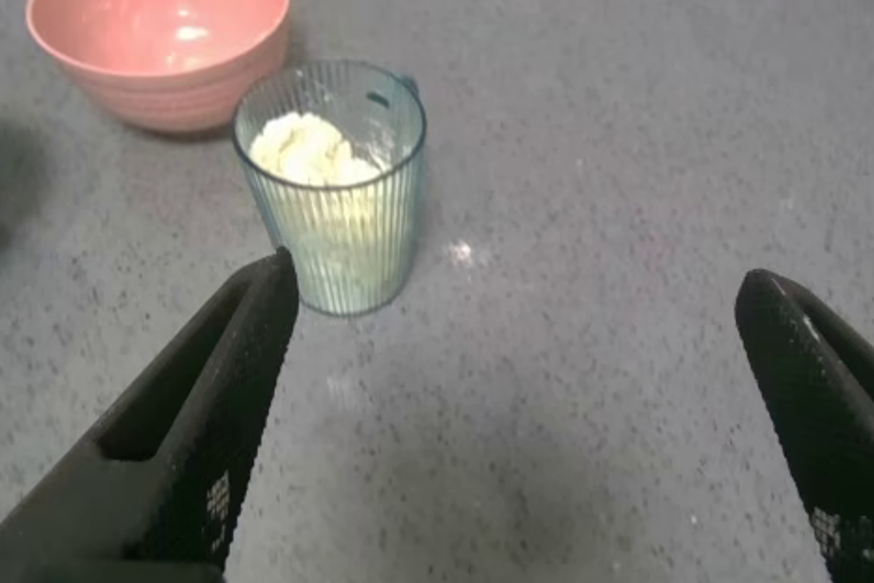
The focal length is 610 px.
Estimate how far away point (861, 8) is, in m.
0.56
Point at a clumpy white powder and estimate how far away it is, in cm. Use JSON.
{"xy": [303, 152], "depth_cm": 30.0}
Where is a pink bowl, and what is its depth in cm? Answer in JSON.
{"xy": [165, 34], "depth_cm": 42.3}
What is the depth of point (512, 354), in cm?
33.3
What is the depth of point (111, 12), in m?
0.40
